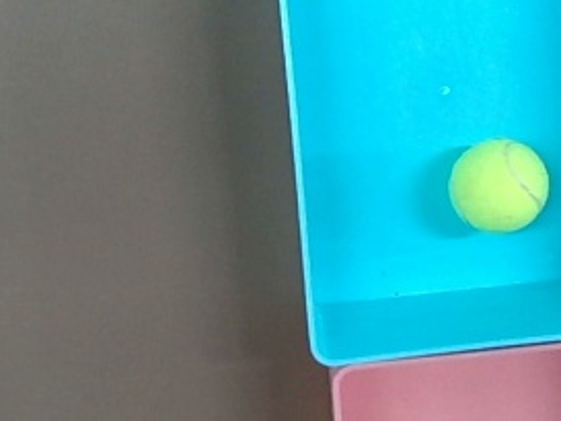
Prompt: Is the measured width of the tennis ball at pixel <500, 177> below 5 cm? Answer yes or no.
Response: no

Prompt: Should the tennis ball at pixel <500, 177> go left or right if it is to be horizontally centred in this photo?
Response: left

